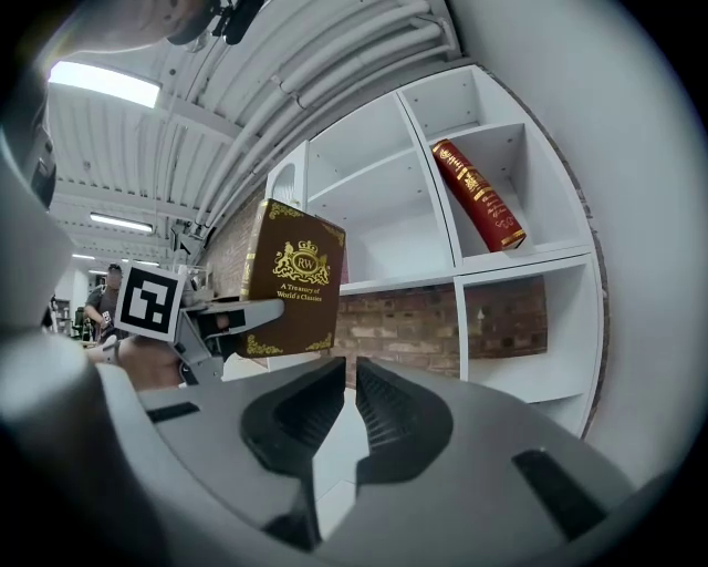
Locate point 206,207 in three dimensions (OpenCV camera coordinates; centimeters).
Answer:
(-210.3, -100.7, 180.5)

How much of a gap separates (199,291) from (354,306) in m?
2.495

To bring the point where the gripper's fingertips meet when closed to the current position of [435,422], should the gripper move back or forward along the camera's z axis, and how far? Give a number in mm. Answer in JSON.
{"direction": "back", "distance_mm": 62}

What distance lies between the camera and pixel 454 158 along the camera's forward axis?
27.1cm

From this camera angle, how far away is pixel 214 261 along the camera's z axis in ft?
7.953

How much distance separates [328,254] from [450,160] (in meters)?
0.321

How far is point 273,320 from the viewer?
8.24 inches

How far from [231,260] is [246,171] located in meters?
1.078

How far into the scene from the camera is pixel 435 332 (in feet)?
1.856

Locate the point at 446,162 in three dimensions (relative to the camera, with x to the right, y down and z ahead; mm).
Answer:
(195, -247, 287)

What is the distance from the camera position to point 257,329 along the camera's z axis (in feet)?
0.635

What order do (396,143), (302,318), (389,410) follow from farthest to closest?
(396,143) → (302,318) → (389,410)

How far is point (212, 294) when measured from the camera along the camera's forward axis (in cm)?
207.5

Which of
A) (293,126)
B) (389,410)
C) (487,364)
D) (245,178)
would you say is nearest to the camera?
(389,410)

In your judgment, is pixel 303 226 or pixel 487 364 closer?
pixel 303 226

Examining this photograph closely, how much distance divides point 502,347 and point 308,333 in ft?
2.022

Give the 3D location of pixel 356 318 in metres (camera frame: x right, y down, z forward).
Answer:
(0.011, 0.183, 0.753)

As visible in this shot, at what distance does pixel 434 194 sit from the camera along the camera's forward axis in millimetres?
319

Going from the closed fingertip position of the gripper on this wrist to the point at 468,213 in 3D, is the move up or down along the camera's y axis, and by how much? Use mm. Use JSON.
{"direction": "up", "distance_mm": 195}

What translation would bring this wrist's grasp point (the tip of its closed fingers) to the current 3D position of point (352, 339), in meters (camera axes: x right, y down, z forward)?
(-0.003, 0.234, 0.653)

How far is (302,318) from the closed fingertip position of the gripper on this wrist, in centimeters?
15.3

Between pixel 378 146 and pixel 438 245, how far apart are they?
20.13 inches

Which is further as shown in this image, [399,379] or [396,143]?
[396,143]

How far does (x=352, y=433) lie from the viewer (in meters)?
0.475

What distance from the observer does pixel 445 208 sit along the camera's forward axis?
305 mm

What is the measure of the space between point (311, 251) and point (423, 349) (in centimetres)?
55.9

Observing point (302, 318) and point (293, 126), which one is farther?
point (293, 126)
